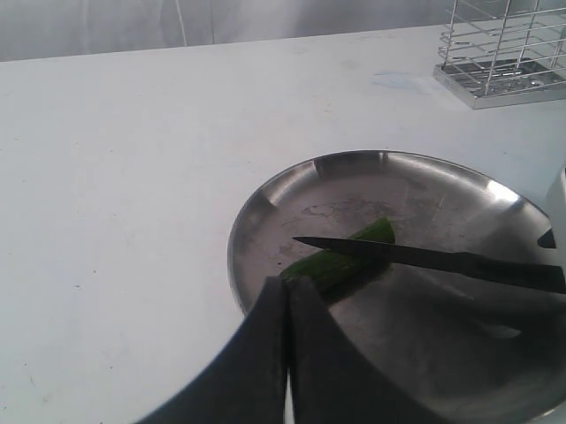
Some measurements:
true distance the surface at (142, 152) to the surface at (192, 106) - 4.5 inches.
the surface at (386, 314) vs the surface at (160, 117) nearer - The surface at (386, 314).
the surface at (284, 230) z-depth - 13.4 inches.
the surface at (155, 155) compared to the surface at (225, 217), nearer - The surface at (225, 217).
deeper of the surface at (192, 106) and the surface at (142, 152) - The surface at (192, 106).
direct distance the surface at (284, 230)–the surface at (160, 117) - 9.4 inches.
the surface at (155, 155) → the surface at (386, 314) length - 10.6 inches.
